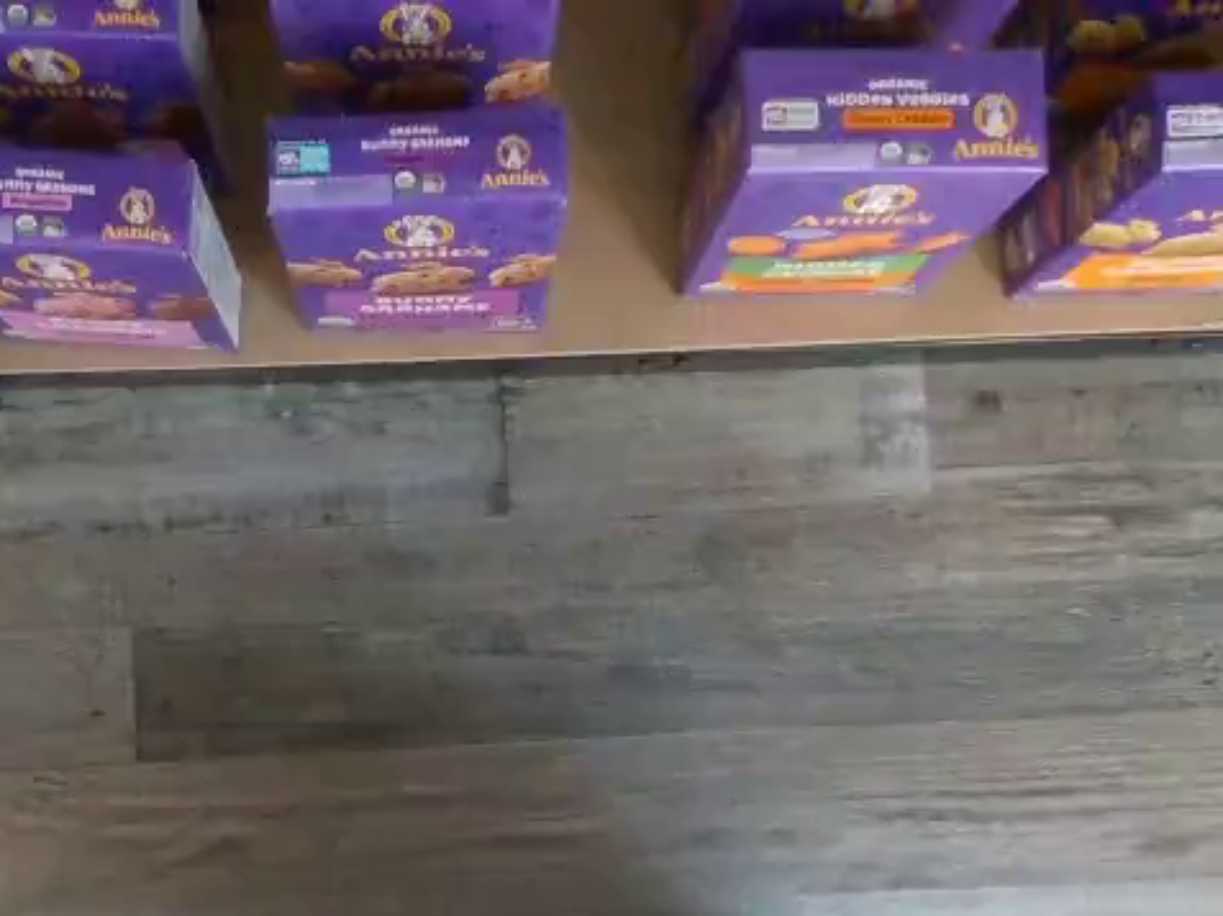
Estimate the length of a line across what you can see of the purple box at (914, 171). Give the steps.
Real size ≈ 17.1 cm
Endpoints: (696, 171), (1042, 171)
Apparent size = 1042 - 696 = 346 px
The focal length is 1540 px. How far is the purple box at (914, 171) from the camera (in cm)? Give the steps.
Distance = focal length * real size / apparent size = 1540 * 17.1 / 346 = 76.1 cm
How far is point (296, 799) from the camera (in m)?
0.952
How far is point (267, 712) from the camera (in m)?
0.958
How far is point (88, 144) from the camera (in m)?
0.834
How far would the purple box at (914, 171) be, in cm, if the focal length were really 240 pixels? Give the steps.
Distance = focal length * real size / apparent size = 240 * 17.1 / 346 = 11.9 cm
